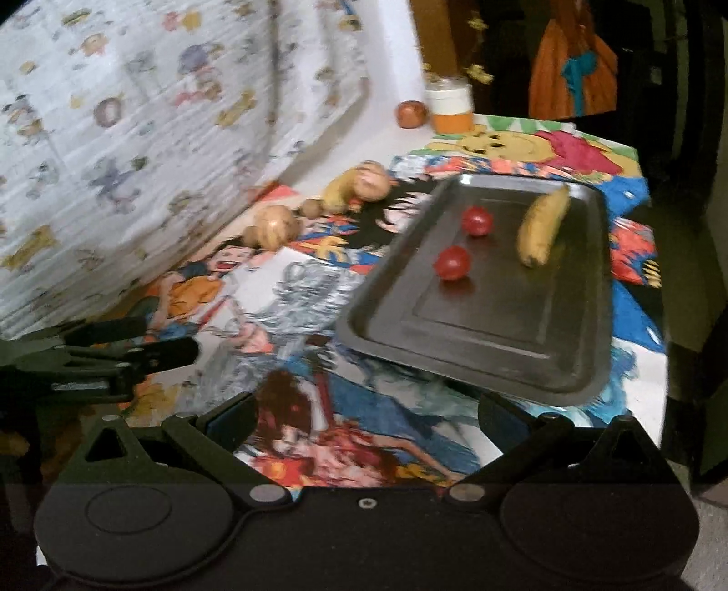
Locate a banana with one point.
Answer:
[544,227]

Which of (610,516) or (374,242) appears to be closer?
(610,516)

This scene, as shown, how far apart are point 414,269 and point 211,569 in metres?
0.289

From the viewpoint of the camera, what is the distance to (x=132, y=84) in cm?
23.6

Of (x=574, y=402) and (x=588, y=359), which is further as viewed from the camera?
(x=588, y=359)

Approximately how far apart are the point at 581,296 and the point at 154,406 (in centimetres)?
36.2

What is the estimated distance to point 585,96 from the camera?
2.611 ft

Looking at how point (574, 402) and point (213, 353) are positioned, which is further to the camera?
point (213, 353)

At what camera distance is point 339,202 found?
1.258 feet

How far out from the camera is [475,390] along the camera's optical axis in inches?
8.30

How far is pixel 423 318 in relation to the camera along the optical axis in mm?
263

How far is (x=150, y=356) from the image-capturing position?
16.8cm

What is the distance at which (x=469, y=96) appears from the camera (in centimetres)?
49.9

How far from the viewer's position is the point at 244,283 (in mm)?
329

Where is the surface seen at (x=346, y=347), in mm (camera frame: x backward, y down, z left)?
(-252, 25, 16)

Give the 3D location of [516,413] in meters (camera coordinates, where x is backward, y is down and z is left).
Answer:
(-0.097, 0.031, -0.047)

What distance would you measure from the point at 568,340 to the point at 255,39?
49.5cm

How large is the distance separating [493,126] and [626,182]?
318 millimetres

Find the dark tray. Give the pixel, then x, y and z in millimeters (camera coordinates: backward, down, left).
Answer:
(477, 336), at (-239, 17, -80)
